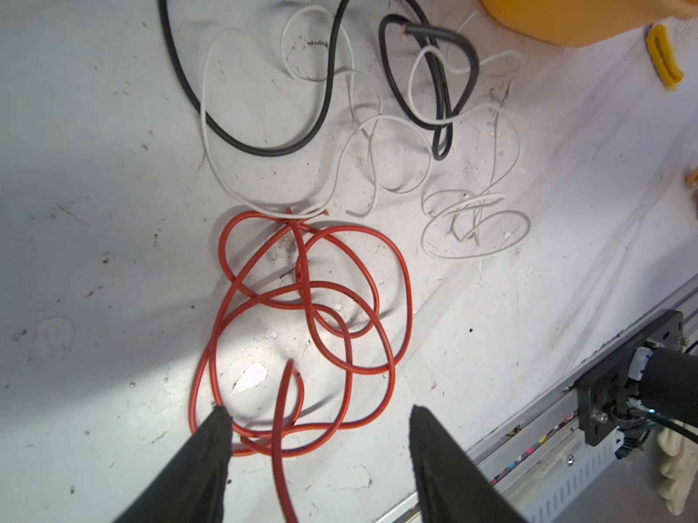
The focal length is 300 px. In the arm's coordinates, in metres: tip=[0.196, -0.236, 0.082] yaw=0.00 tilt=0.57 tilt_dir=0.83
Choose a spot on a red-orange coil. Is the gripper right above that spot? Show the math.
Red-orange coil: pixel (309, 297)
Where the gripper would land: (271, 354)
Gap right in the image: about 0.015 m
Gap up in the image: about 0.029 m
Image right, in the arm's axes = (cos(yaw), sin(yaw)) = (cos(0.00), sin(0.00)) = (1.000, 0.000)
Image up, in the arm's axes = (-sin(yaw), cos(yaw)) = (0.000, 1.000)
Move = gap right * image right + gap up * image up = 0.015 * (1.000, 0.000) + 0.029 * (0.000, 1.000) = (0.015, 0.029) m
Goal = tip + move = (0.196, -0.236) + (0.015, 0.029) = (0.211, -0.207) m
Length of the move = sqrt(0.015^2 + 0.029^2) = 0.033 m
Lined up (within 0.02 m)? 0.033 >= 0.02, so no
